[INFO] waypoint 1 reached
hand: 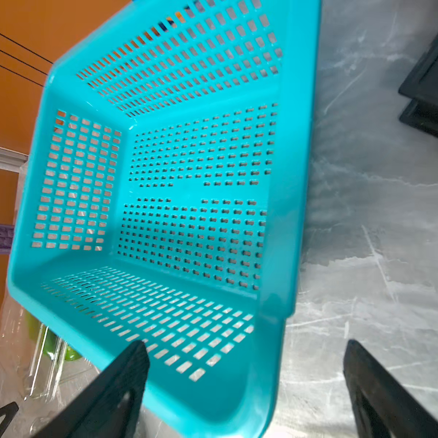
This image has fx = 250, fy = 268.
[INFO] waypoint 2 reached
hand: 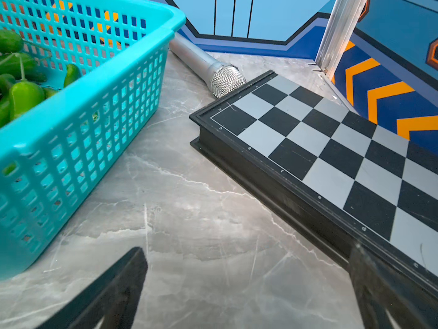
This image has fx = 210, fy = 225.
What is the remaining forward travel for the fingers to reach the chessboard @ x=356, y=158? That'd be 11.5cm.
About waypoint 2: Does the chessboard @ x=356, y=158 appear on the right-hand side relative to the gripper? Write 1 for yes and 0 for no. 1
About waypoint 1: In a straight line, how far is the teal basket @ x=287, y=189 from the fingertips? Roughly 6.5cm.
